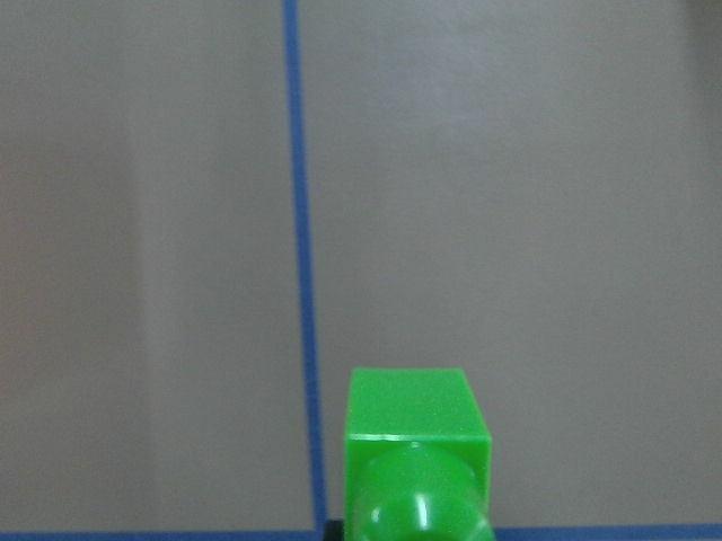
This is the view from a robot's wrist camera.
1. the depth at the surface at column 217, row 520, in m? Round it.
around 0.35 m
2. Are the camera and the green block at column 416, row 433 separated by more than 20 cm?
no
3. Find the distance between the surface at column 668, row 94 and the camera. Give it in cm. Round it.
around 32 cm
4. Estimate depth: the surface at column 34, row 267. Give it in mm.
around 364 mm
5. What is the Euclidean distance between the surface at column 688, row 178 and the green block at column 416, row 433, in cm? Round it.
around 28 cm
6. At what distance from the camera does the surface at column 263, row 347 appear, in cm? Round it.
around 35 cm
